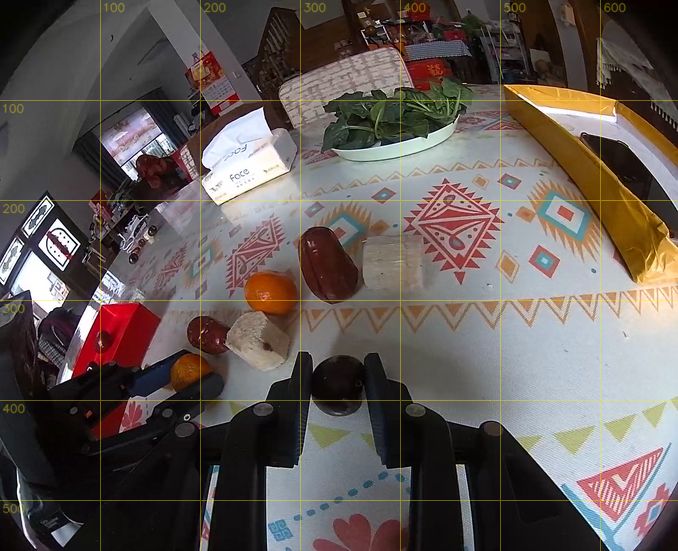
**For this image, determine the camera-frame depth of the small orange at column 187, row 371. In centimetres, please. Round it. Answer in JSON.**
{"value_cm": 15}

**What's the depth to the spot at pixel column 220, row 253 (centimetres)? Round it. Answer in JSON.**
{"value_cm": 28}

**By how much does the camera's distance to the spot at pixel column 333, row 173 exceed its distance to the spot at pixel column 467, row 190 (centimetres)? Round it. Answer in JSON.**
{"value_cm": 10}

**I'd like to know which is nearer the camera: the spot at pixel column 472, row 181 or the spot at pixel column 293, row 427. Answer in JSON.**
{"value": "spot at pixel column 293, row 427"}

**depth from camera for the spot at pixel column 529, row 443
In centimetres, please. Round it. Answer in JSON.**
{"value_cm": 7}

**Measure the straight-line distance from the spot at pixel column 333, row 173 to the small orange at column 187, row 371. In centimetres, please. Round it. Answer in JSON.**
{"value_cm": 25}

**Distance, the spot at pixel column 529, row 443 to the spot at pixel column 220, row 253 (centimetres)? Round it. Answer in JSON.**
{"value_cm": 32}

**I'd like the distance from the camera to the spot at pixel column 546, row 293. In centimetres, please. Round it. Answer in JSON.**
{"value_cm": 11}

